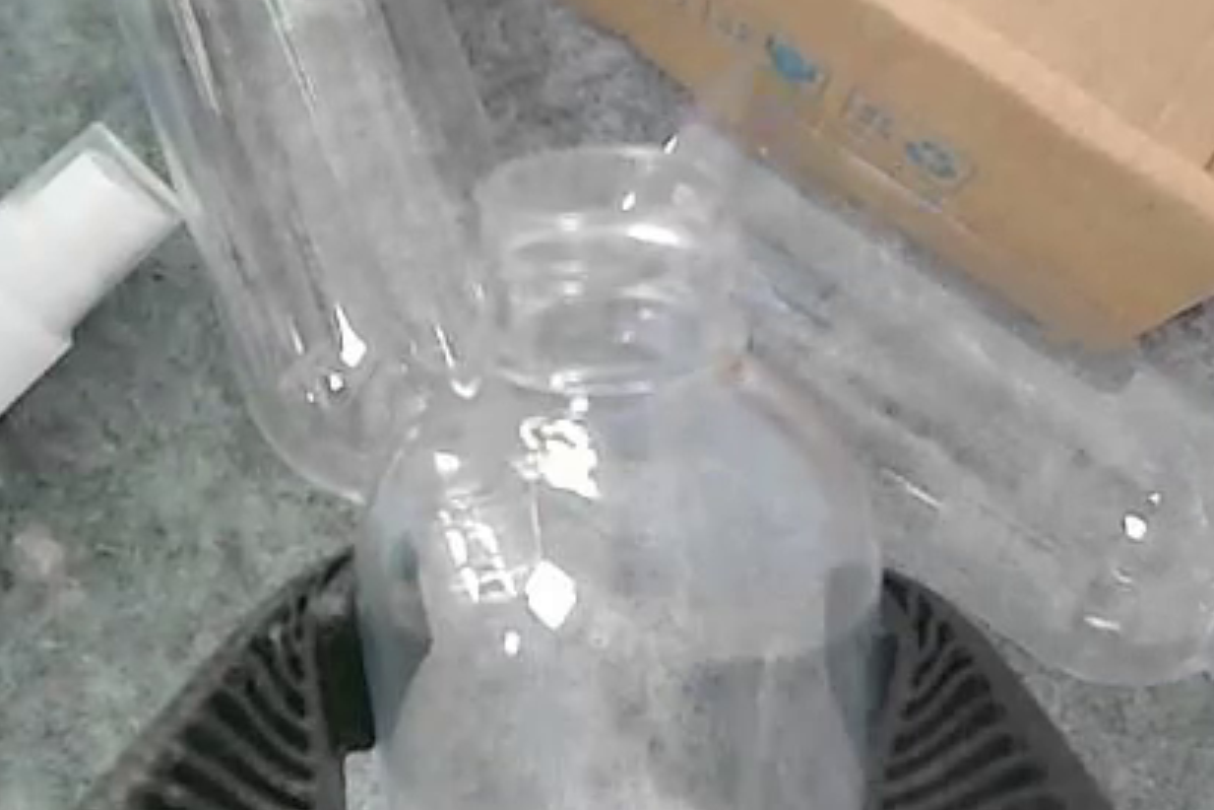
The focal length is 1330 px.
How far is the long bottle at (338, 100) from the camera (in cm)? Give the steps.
Real span ≈ 4.6 cm
Edge pixels: (170, 158), (466, 57)
Apparent span = √((466 − 170)² + (158 − 57)²) = 313 px
Distance = focal length × real span / apparent span = 1330 × 4.6 / 313 = 19.5 cm
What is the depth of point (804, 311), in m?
0.200
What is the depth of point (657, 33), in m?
0.197
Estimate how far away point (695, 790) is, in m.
0.120
